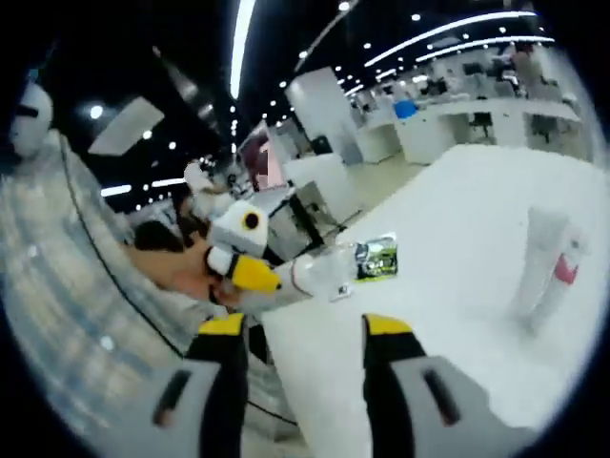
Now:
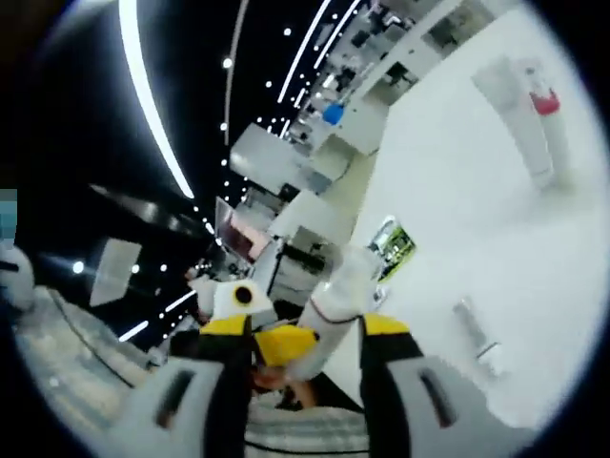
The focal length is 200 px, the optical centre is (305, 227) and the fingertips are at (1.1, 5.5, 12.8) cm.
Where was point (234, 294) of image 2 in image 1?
[244, 218]
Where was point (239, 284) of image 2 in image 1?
[251, 210]
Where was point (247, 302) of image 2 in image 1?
[251, 228]
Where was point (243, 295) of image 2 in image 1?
[251, 220]
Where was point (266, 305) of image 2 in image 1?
[262, 241]
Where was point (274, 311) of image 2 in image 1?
[263, 249]
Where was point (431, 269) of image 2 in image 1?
[395, 301]
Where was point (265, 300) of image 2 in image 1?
[265, 236]
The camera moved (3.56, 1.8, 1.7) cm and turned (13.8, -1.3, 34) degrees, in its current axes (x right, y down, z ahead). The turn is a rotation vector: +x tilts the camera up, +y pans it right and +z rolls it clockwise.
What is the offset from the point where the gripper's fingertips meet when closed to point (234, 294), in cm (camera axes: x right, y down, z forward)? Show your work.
In image 1: (244, 218)
Lens distortion: too large to triangulate
Depth by eye ≈ 21.3 cm
Right of the camera ≈ -8.1 cm
Down from the camera ≈ 7.7 cm
Offset = (right, down, depth) - fingertips = (-8.1, 7.7, 21.3) - (1.1, 5.5, 12.8) = (-9.2, 2.2, 8.5) cm
Between the fingers? no
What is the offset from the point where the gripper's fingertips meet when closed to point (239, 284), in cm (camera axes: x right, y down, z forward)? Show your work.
In image 1: (251, 210)
Lens distortion: too large to triangulate
Depth by eye ≈ 22.5 cm
Right of the camera ≈ -7.9 cm
Down from the camera ≈ 6.9 cm
Offset = (right, down, depth) - fingertips = (-7.9, 6.9, 22.5) - (1.1, 5.5, 12.8) = (-9.0, 1.4, 9.7) cm
Between the fingers? no
